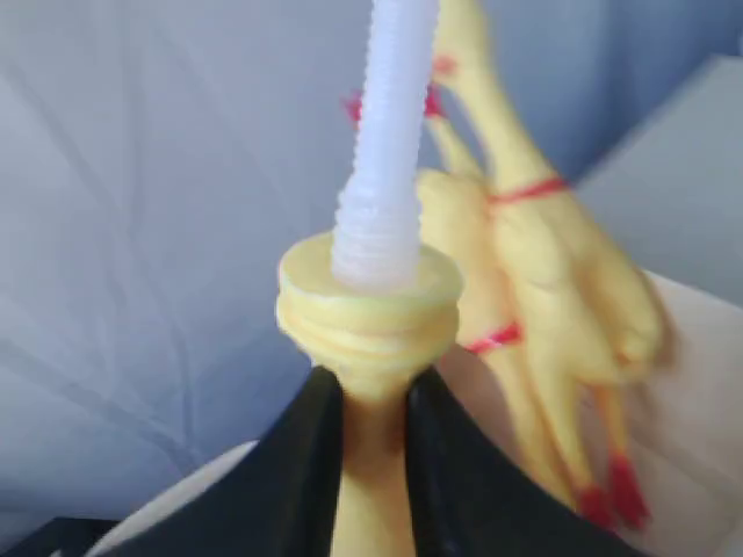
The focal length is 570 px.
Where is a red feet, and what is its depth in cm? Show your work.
Position in the image: (628, 501)
Opposite edges: (613, 458), (637, 528)
Size in pixels = sqrt((637 - 613)^2 + (528 - 458)^2) = 74 px
Physical size: about 4.8 cm
Depth = focal length * physical size / size in pixels = 570 * 4.8 / 74 = 37.0 cm
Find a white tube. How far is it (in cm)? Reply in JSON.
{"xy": [377, 226], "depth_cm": 10.3}
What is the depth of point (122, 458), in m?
0.66
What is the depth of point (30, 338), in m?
0.54
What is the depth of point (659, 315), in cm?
35.3
